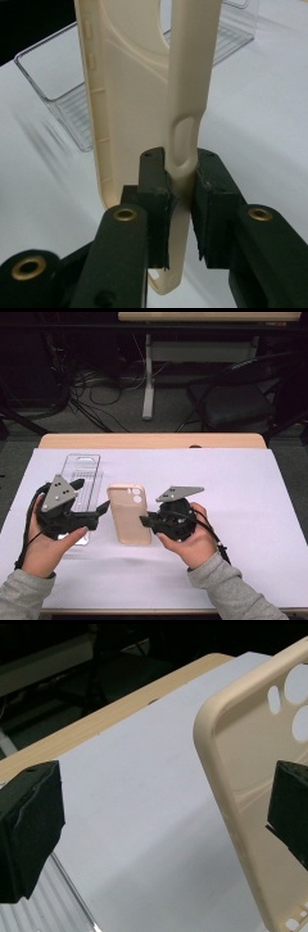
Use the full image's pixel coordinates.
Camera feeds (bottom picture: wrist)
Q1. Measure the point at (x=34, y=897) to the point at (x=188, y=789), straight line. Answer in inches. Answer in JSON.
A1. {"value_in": 8.1}

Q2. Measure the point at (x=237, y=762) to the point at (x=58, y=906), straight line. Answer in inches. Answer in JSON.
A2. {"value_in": 9.0}

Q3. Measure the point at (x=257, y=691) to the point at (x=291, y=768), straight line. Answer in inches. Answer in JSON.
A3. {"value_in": 1.7}

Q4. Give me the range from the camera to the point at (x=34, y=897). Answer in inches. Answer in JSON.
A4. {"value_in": 10.8}

